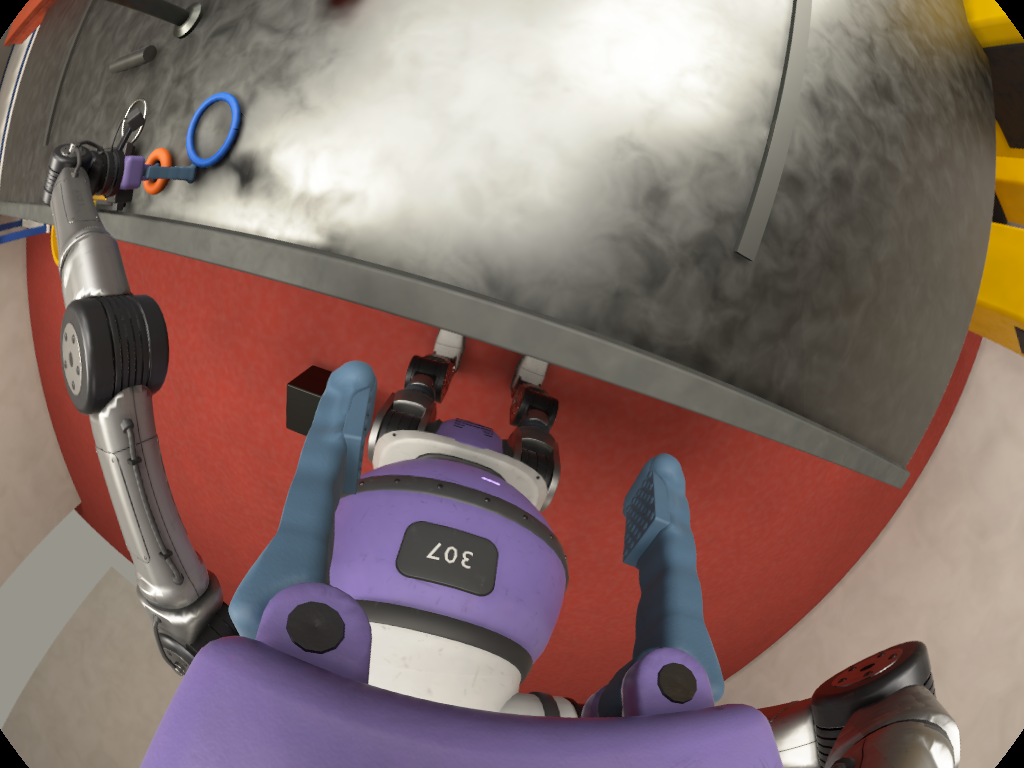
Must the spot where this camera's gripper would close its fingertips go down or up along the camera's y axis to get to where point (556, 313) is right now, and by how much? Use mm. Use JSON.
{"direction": "up", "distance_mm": 108}

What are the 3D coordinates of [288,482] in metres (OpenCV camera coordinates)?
(-1.238, 0.546, 1.757)

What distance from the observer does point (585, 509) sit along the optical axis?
1.735m

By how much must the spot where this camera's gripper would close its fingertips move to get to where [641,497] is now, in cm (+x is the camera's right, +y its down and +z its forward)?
(4.7, 1.9, -1.1)

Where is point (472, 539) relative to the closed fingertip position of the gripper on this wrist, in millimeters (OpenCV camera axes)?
(-47, 167, 288)

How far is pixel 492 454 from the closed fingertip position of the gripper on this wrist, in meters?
0.644

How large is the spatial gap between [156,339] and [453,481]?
0.405m

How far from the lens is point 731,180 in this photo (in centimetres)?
37.0

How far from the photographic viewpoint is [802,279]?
412 millimetres

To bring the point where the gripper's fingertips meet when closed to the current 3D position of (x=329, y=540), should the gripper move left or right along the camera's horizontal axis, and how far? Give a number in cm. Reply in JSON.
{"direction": "left", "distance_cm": 3.7}

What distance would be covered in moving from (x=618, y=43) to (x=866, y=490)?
9.974 ft

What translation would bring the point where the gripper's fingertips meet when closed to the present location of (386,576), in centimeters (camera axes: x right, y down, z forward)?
(-13.8, 19.1, 22.2)

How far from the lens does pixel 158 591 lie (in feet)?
0.636

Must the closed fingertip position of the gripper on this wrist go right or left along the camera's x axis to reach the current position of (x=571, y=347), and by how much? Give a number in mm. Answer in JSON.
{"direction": "right", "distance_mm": 70}

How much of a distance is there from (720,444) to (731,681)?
368.8 cm

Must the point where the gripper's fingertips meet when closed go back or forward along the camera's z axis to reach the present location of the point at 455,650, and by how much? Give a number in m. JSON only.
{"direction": "forward", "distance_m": 0.177}

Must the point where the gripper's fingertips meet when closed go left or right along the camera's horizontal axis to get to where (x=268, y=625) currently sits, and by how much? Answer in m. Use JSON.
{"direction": "left", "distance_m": 0.036}

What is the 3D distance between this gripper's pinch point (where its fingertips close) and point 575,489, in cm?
165.1

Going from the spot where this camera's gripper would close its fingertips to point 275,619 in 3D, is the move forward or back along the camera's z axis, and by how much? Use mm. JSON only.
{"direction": "back", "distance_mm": 94}

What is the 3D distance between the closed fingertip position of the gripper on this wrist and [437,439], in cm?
64.2
